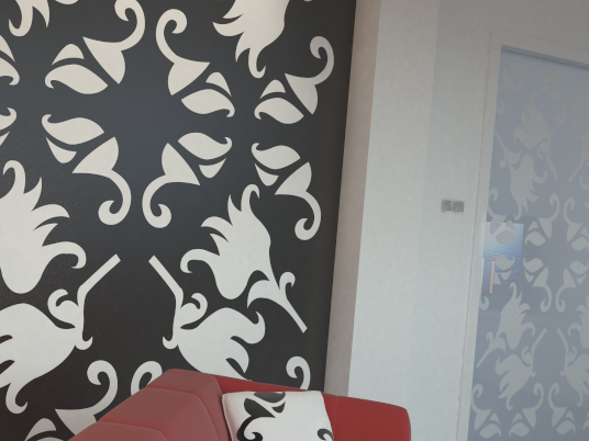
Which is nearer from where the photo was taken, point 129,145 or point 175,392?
point 175,392

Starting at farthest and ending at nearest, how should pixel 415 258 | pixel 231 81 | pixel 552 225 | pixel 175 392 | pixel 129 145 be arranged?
pixel 552 225, pixel 415 258, pixel 231 81, pixel 129 145, pixel 175 392

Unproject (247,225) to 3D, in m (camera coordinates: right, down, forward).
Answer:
(-0.24, 0.03, 4.88)

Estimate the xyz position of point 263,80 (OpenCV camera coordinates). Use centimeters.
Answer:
(-16, -70, 490)

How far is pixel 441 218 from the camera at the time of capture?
5646 millimetres

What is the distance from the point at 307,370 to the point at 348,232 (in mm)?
759

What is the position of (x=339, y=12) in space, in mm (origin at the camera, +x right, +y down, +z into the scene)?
(229, -1089, 5154)

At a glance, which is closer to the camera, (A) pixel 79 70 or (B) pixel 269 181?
(A) pixel 79 70

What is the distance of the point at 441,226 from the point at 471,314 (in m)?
0.57

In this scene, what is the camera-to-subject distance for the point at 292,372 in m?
5.09

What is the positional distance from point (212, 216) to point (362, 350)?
107cm

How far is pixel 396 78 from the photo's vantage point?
16.9ft

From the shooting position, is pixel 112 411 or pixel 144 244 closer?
pixel 112 411

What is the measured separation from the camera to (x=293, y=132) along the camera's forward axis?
16.5 ft

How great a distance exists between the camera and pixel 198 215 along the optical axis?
185 inches

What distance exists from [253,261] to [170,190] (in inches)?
23.5

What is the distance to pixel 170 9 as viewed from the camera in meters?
4.58

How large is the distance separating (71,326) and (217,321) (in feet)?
2.53

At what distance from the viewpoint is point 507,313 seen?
613 centimetres

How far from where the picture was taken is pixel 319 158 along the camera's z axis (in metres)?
5.12

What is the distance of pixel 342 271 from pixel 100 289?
1.35 meters

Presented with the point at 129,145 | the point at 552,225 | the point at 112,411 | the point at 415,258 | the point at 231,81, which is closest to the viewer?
the point at 112,411

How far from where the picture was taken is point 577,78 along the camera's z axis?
21.0 feet
